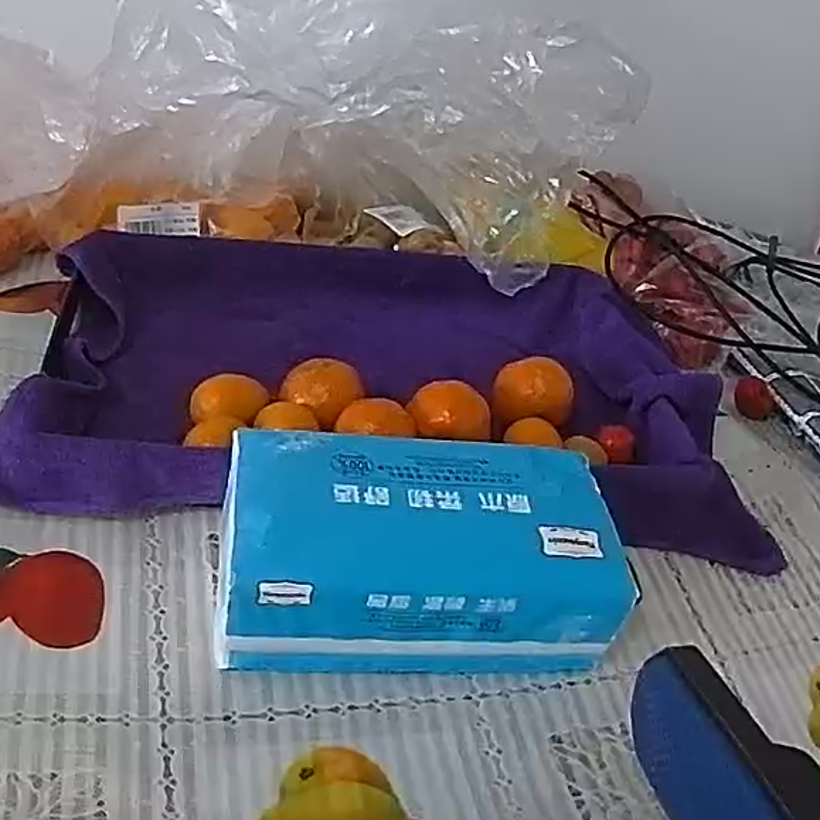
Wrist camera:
1. Suppose a half-photo thumbnail must exclude the part of the purple towel at [169, 312]. Which half, left or right, should it show?
A: right
B: left
A
2. If you faced the camera, which of your ears, right or left, would be farther from the purple towel at [169, 312]?
A: right
B: left
B
